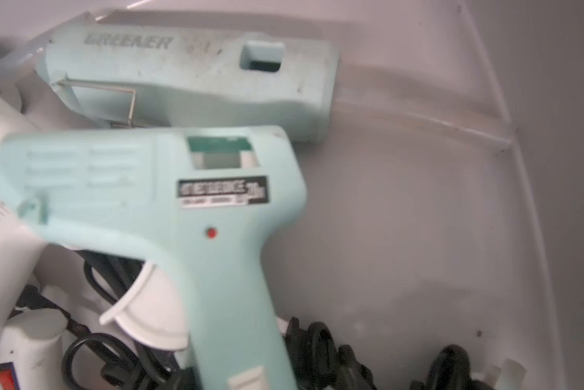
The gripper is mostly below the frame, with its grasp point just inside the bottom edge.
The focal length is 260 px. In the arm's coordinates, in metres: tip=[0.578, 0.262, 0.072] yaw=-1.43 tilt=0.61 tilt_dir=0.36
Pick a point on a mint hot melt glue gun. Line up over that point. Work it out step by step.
Mint hot melt glue gun: at (180, 198)
Spot straight below the gripper: (265, 383)
Gap right in the image ≈ -0.024 m
Gap up in the image ≈ 0.058 m
Image right, in the arm's axes = (cos(yaw), sin(yaw)) = (cos(-1.43), sin(-1.43)) = (0.140, -0.990)
Image up, in the arm's axes = (-sin(yaw), cos(yaw)) = (0.990, 0.140)
Move = gap right * image right + gap up * image up = -0.024 * (0.140, -0.990) + 0.058 * (0.990, 0.140) = (0.054, 0.032) m
Target = tip + move = (0.578, 0.262) + (0.054, 0.032) = (0.632, 0.294) m
Length of the move = sqrt(0.054^2 + 0.032^2) = 0.063 m
Already lined up (within 0.02 m)? 0.063 >= 0.02, so no
